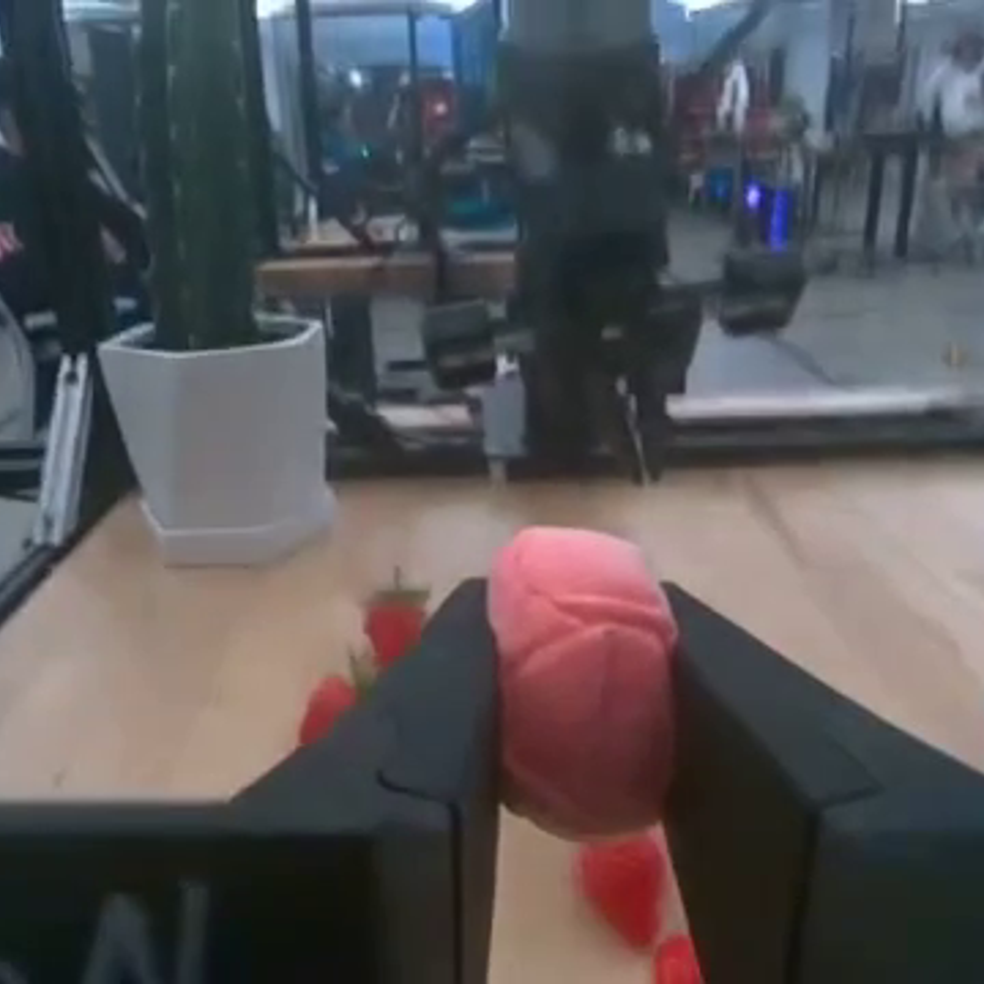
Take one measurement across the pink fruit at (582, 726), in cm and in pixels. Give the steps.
Physical span: about 3.3 cm
Endpoints: (582, 531), (582, 837)
Span in the image = 837 - 531 = 306 px
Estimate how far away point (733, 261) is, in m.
0.418
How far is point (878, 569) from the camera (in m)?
0.539
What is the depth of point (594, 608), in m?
0.091
